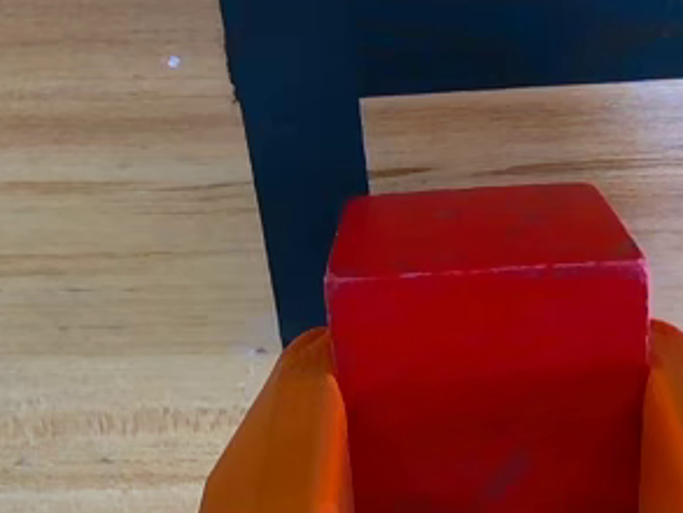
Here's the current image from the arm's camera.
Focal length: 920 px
I'd like to know the distance between the spot at pixel (185, 353) and the spot at pixel (663, 378). Measure in mm.
Answer:
98 millimetres
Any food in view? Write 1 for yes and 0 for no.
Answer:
0
Camera distance of the spot at pixel (236, 5), in mm?
Answer:
150 millimetres
